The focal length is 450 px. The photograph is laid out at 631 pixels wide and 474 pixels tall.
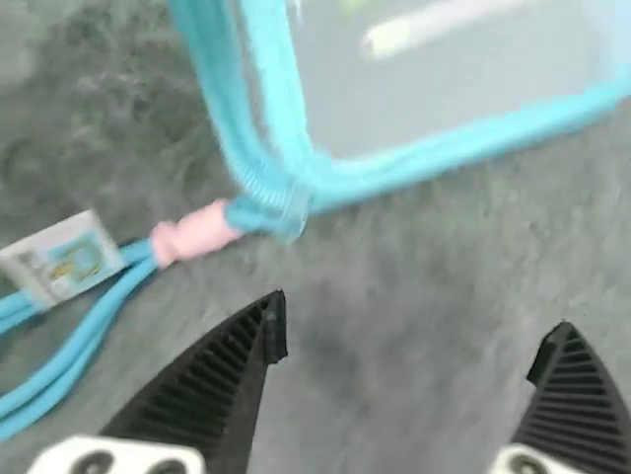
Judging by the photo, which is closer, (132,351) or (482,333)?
(132,351)

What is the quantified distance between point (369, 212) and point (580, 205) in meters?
0.122

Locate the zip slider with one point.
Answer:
(288,209)

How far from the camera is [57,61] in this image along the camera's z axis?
16.4cm

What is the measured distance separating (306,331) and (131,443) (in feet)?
0.399

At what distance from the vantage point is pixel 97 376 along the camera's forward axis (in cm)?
16.7

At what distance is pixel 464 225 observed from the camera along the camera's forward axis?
0.714 feet

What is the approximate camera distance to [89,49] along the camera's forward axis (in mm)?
167

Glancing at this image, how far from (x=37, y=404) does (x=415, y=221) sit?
168mm

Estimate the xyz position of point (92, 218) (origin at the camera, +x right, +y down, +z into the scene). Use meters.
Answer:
(-0.080, -0.005, 0.164)

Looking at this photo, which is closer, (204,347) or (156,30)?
(204,347)

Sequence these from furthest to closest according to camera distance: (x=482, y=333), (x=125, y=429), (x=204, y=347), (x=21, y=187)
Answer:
(x=482, y=333) → (x=21, y=187) → (x=204, y=347) → (x=125, y=429)

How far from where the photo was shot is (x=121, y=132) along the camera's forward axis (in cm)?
17.0

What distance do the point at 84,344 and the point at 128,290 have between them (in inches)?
0.93

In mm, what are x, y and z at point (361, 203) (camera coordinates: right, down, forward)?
(23, -13, 202)

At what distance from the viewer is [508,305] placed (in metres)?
0.224

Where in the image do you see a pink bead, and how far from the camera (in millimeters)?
(192,238), 172 millimeters

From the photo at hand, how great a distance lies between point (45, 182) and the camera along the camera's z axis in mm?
162

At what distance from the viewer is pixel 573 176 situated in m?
0.237
